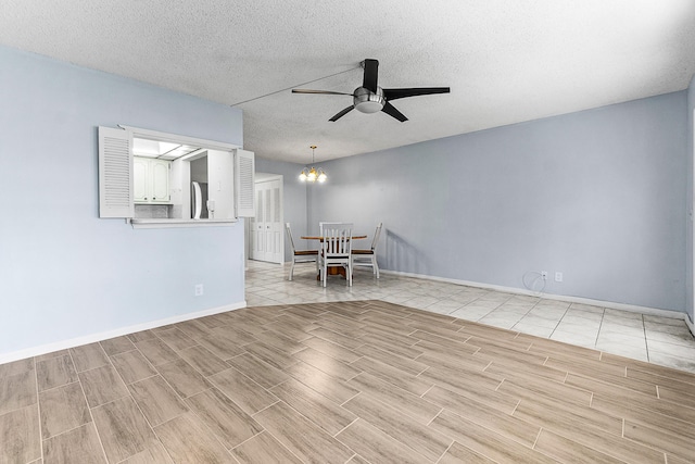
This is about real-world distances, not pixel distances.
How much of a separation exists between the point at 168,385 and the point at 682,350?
3.98 meters

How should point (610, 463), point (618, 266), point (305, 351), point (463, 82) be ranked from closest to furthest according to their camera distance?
1. point (610, 463)
2. point (305, 351)
3. point (463, 82)
4. point (618, 266)

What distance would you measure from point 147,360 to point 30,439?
0.85m

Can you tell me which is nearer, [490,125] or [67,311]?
[67,311]

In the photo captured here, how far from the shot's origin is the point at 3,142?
235 centimetres

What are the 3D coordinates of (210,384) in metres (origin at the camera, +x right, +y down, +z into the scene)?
(-0.91, 1.00, 2.00)

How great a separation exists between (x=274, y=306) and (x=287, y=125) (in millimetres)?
2638

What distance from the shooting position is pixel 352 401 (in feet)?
5.94

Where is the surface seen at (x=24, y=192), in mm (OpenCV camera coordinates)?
(-2604, -315, 2441)

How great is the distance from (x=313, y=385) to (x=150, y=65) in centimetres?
301

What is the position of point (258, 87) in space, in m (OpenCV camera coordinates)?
(-0.92, -1.51, 3.16)

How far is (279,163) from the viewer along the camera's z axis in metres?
7.29

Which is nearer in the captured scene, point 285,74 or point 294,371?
point 294,371

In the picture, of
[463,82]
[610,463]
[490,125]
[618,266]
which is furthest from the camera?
[490,125]

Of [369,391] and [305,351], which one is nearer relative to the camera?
[369,391]

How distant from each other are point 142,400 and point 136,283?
1.54 meters

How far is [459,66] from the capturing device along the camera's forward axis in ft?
9.05

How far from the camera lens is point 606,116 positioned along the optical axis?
12.2ft

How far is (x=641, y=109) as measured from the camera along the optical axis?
352 centimetres

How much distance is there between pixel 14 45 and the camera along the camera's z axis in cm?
236

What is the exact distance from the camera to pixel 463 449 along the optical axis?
56.0 inches

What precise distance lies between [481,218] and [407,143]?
6.51 feet

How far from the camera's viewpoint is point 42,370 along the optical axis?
2.23 m
